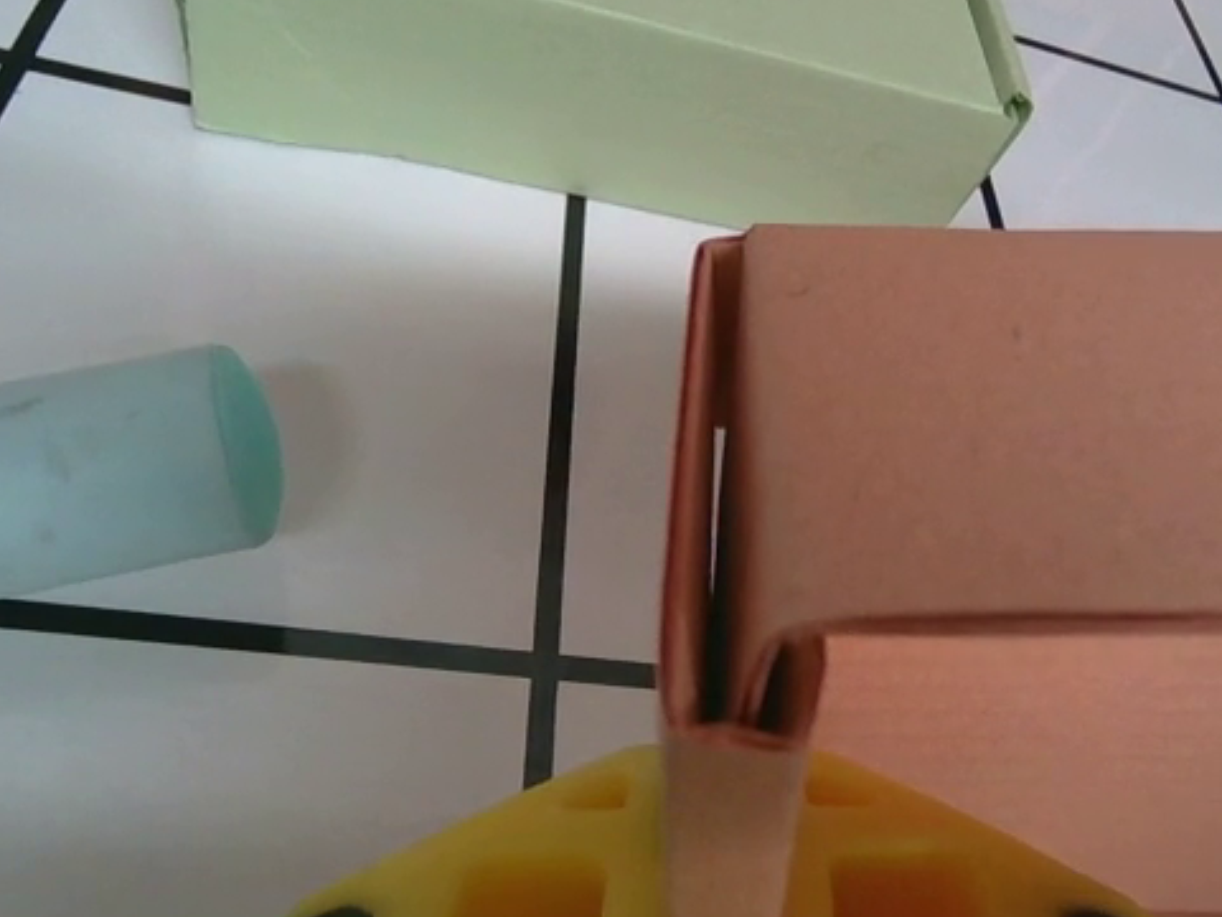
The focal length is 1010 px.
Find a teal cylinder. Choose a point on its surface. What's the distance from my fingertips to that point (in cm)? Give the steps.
Where the fingertips would meet: at (716, 798), depth ≈ 9.4 cm
Teal cylinder: at (72, 491), depth ≈ 10.8 cm
Forward = object depth − fingertip depth = 10.8 − 9.4 = 1.4 cm
Right of the fingertips ≈ -6.9 cm
Down from the fingertips ≈ -2.8 cm
Total distance = √(forward² + right² + down²) = √(1.4² + (-6.9)² + (-2.8)²) = 7.6 cm
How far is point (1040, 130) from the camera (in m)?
0.27
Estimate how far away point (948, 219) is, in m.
0.21
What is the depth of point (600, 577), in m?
0.15
